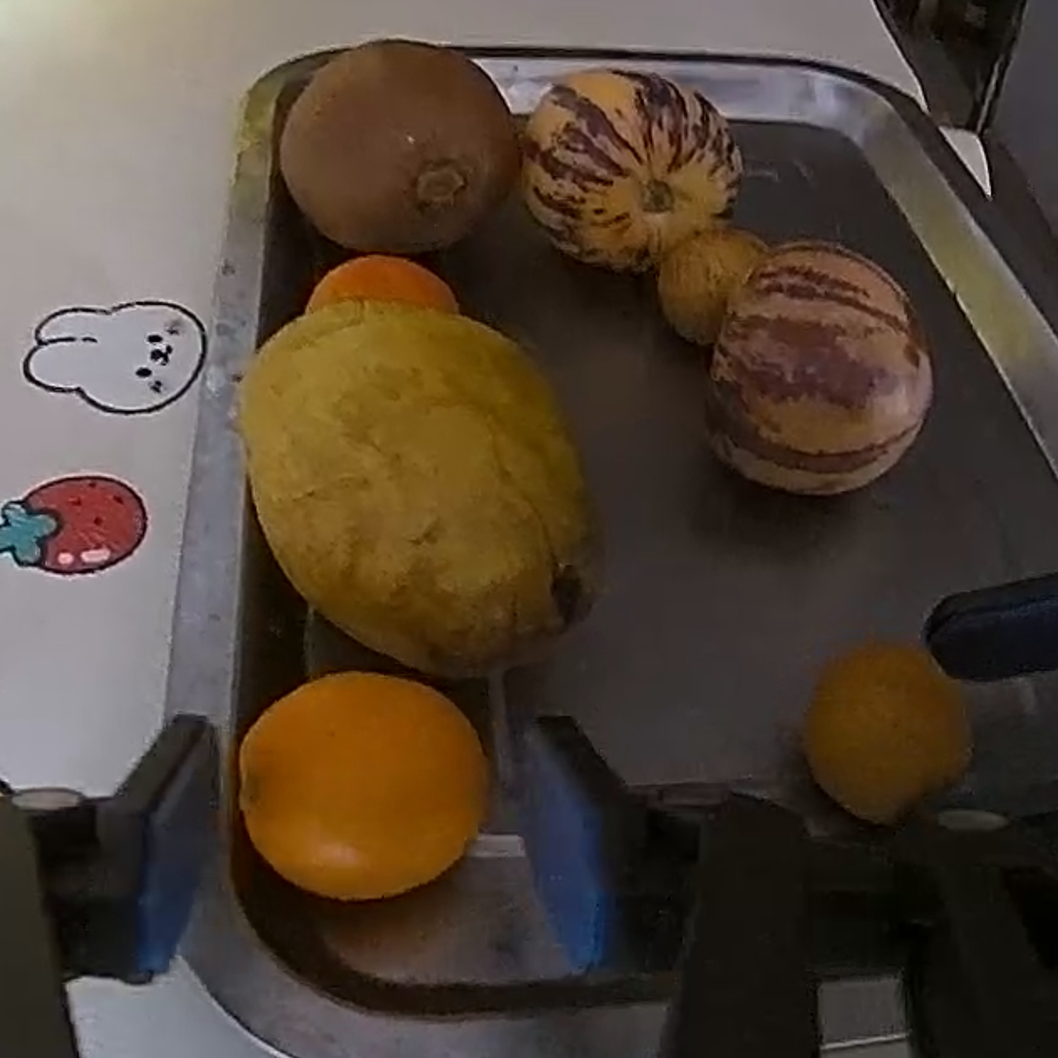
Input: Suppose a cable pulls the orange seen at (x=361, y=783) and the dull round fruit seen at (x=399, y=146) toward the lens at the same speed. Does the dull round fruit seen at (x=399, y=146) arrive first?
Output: no
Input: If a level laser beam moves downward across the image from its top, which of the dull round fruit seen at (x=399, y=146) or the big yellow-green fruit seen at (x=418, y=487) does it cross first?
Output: the dull round fruit
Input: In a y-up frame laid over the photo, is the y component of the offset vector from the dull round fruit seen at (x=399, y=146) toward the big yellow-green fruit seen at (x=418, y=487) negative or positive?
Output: negative
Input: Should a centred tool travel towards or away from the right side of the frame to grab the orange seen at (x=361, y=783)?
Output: away from
